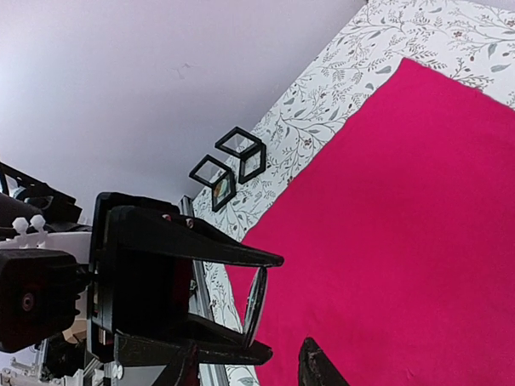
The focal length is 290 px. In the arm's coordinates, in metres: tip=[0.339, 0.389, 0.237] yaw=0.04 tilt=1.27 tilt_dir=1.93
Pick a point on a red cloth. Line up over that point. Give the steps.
Red cloth: pixel (392, 229)
Spot straight below the gripper: (420, 359)
Gap right in the image ≈ 0.009 m (as if seen from straight overhead; perspective puts the point's pixel left of the landing spot)
Gap up in the image ≈ 0.146 m
Image right, in the arm's axes = (cos(yaw), sin(yaw)) = (cos(0.04), sin(0.04)) = (0.999, 0.040)
Image up, in the arm's axes = (-sin(yaw), cos(yaw)) = (-0.040, 0.999)
Move = gap right × image right + gap up × image up = 0.009 × (0.999, 0.040) + 0.146 × (-0.040, 0.999) = (0.003, 0.146) m
Goal = tip + move = (0.339, 0.389) + (0.003, 0.146) = (0.342, 0.535) m
Distance to move = √(0.003² + 0.146²) = 0.146 m
Lined up before moving (within 0.02 m)? 0.146 ≥ 0.02, so no
